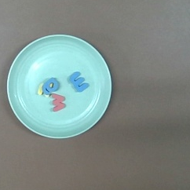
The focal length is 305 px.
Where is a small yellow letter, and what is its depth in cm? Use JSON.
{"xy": [40, 90], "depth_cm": 60.1}
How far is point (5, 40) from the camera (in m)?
0.595
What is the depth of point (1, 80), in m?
0.606
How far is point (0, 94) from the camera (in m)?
0.610
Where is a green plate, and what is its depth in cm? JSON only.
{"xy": [71, 118], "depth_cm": 60.6}
